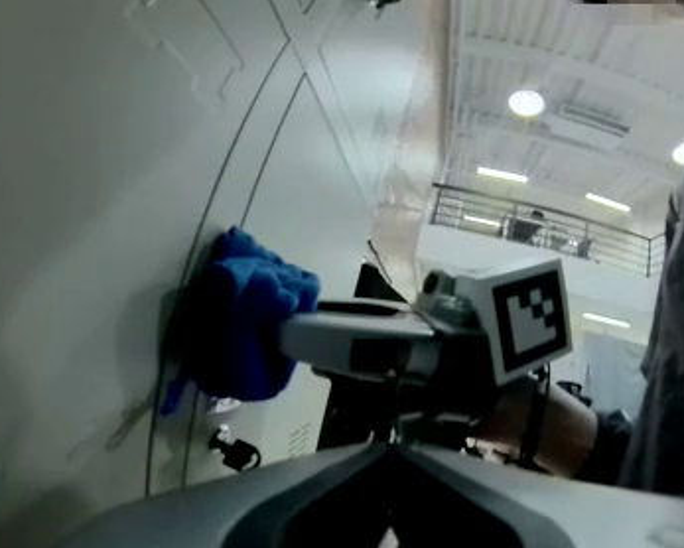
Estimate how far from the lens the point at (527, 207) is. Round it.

178 inches

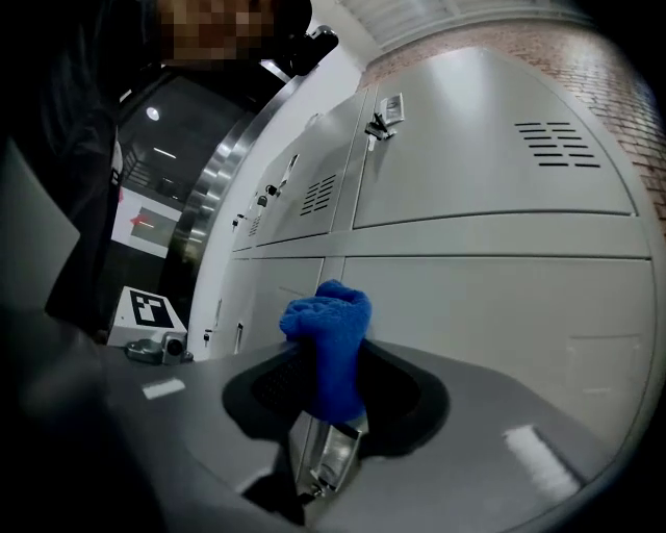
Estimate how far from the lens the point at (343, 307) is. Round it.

4 inches

